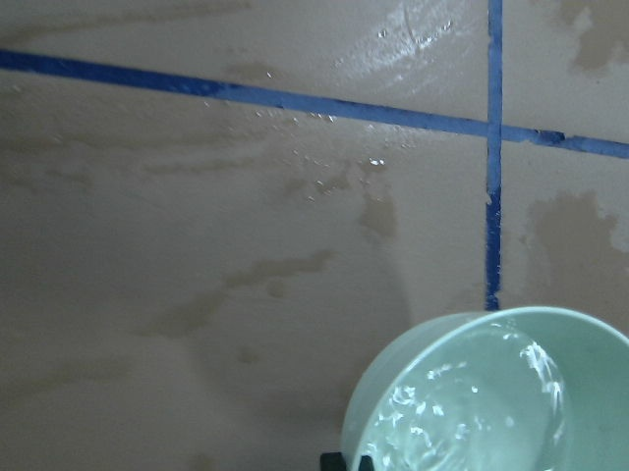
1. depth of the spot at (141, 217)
approximately 23.8 centimeters
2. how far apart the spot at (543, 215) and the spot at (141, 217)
approximately 24.2 centimeters
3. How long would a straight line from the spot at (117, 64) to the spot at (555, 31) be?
approximately 27.5 centimeters
